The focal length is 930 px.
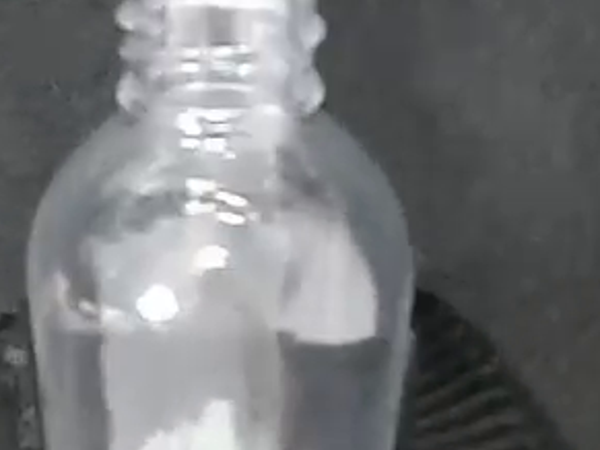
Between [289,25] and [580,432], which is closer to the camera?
[289,25]

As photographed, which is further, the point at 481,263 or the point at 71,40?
the point at 481,263

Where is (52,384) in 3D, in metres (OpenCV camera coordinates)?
(-0.030, 0.020, 0.113)

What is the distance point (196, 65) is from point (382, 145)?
2.5cm

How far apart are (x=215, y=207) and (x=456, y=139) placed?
0.101ft

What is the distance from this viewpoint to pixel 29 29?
4.12 inches

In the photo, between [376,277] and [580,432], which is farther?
[580,432]

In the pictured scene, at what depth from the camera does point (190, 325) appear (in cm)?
11.1

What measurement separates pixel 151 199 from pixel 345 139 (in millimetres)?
24

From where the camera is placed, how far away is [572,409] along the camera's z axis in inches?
5.50

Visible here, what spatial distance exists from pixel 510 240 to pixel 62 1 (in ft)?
0.21

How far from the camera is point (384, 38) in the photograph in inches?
4.34

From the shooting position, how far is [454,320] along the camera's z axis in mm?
123

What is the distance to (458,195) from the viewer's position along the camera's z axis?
4.76 inches

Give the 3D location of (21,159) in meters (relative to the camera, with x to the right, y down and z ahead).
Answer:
(-0.034, -0.008, 0.111)

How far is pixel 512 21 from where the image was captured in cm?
11.2

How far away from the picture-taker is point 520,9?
11.1 cm
